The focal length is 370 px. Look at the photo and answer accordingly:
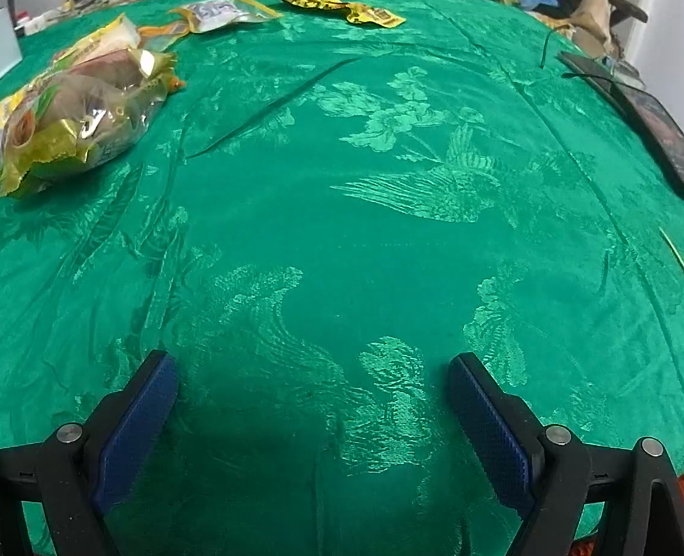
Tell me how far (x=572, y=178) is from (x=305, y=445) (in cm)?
20.1

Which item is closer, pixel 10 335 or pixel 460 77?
pixel 10 335

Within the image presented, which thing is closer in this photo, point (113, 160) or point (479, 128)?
point (113, 160)

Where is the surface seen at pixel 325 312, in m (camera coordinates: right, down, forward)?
(-0.006, 0.012, 0.129)

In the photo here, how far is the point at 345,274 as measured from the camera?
13.9 cm

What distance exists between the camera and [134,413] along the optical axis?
76 mm

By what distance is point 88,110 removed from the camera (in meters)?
0.138

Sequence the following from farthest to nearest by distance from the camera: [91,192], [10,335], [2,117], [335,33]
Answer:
[335,33], [2,117], [91,192], [10,335]

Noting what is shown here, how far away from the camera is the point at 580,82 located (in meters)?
0.295

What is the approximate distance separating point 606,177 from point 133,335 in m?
0.273

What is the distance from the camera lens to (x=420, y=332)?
127 millimetres

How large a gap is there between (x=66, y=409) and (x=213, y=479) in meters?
0.059

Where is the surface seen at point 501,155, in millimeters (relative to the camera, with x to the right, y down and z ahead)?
(92, -68, 192)

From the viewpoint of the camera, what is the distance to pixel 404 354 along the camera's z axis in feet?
0.399

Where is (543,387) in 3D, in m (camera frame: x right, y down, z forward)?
(0.072, 0.040, 0.115)

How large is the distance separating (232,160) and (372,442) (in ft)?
0.469

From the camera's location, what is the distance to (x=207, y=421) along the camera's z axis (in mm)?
104

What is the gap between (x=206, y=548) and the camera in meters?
0.081

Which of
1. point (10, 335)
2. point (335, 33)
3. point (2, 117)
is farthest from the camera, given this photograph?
point (335, 33)

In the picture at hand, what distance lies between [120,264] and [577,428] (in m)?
0.187

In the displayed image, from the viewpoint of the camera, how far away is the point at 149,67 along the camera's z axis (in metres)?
0.178

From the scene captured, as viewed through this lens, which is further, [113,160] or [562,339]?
[113,160]

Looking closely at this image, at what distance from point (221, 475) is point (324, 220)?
0.105 meters
